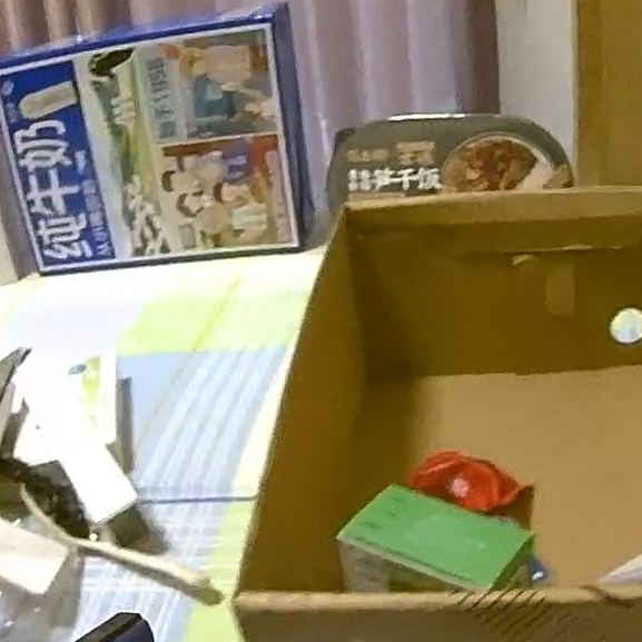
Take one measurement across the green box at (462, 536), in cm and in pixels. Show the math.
Actual span ≈ 6.3 cm
Endpoints: (337, 540), (533, 535)
Span in pixels = √((533 - 337)² + (540 - 535)²) = 196 px
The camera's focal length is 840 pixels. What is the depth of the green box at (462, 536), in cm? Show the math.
Depth = focal length · actual span / span in pixels = 840 · 6.3 / 196 = 27.0 cm
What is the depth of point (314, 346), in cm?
38.7
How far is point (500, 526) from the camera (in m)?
0.266
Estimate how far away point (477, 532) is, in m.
0.266
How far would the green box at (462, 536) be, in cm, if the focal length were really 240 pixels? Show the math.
Depth = focal length · actual span / span in pixels = 240 · 6.3 / 196 = 7.7 cm
